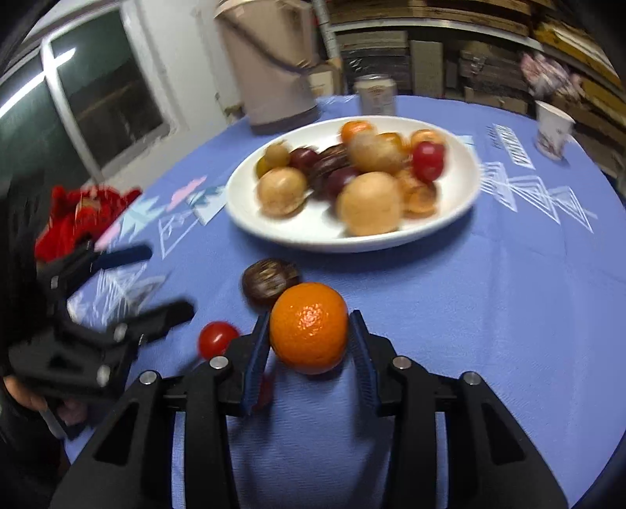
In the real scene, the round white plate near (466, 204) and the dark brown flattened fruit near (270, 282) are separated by 143 mm, point to point.
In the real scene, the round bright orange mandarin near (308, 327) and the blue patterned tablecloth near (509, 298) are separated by 138 mm, point to point.
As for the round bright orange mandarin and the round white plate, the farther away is the round white plate.
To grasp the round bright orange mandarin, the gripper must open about 36 mm.
